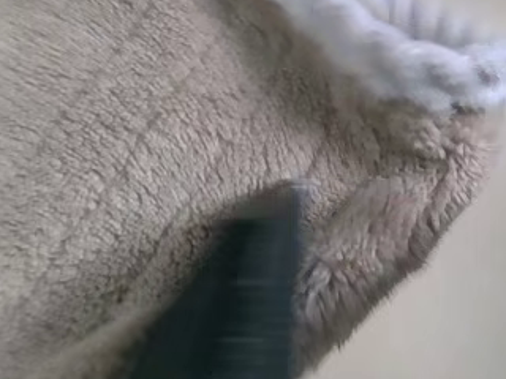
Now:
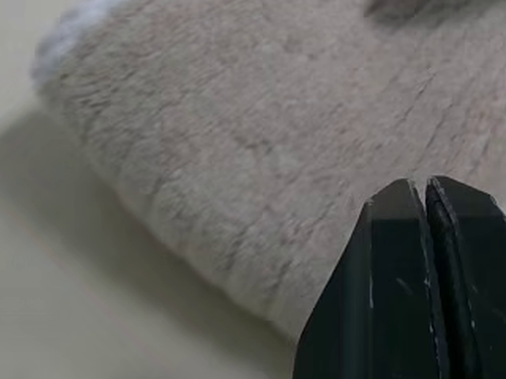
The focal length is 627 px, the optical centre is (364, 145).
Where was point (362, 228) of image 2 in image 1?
on the gripper
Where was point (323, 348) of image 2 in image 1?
on the gripper
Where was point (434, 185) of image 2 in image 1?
on the gripper
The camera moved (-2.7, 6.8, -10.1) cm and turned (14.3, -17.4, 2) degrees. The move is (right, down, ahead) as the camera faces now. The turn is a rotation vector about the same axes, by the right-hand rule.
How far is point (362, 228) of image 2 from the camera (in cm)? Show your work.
In image 1: it moves with the camera, so can't triangulate
Estimated depth: about 7.8 cm
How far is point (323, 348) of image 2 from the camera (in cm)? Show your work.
In image 1: it moves with the camera, so can't triangulate
Estimated depth: about 6.3 cm
